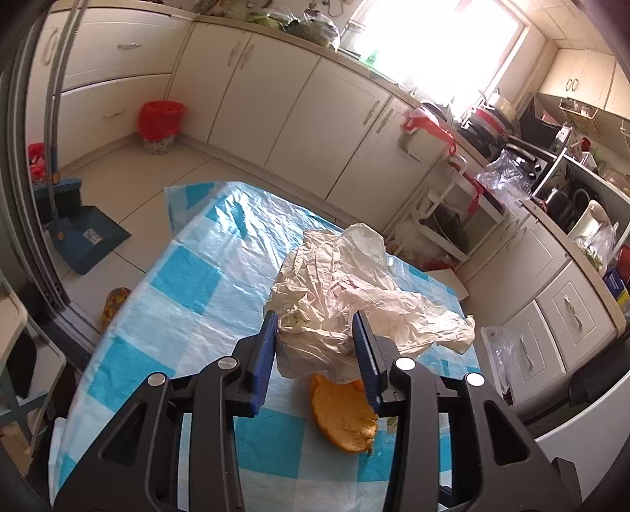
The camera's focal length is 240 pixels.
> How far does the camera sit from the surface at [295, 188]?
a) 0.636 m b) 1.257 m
b) 1.257 m
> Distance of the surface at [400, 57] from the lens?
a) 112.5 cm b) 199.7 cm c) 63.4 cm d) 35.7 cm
a) 112.5 cm
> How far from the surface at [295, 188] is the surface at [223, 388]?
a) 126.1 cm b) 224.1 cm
a) 126.1 cm
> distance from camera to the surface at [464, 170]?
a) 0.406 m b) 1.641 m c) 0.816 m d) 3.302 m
c) 0.816 m
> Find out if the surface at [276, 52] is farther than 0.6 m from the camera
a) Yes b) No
a) Yes
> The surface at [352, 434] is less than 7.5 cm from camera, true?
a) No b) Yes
a) No
